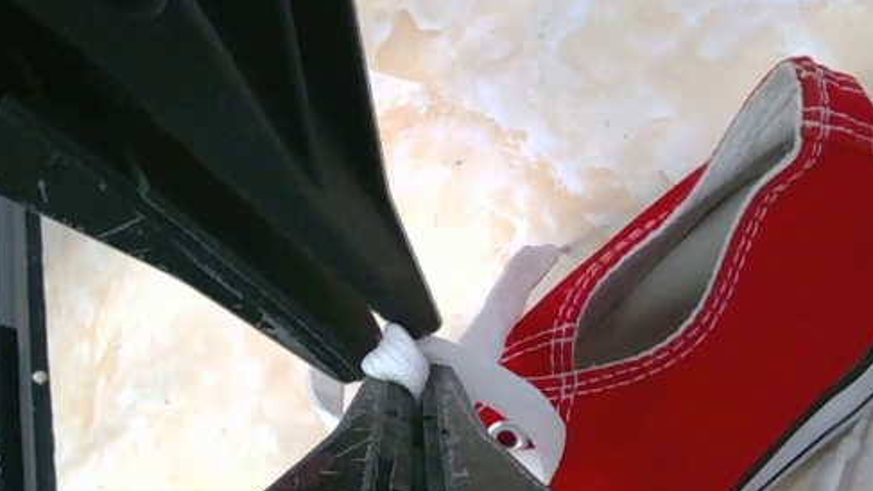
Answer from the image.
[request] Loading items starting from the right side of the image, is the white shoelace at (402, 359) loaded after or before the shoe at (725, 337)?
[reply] After
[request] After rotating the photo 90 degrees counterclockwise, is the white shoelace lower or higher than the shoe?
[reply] Lower
